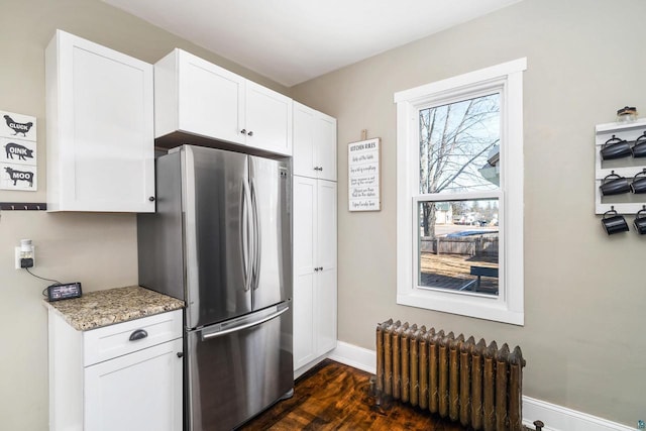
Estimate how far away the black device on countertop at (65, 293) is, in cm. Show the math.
Opposite edges: (45, 293), (82, 288)
Physical size ~ 21.7 cm
Size in the image = sqrt((82 - 45)**2 + (293 - 288)**2) = 37 px
Focal length ~ 300 px
Distance from the camera = focal length * physical size / size in the image = 300 * 21.7 / 37 = 175.9 cm
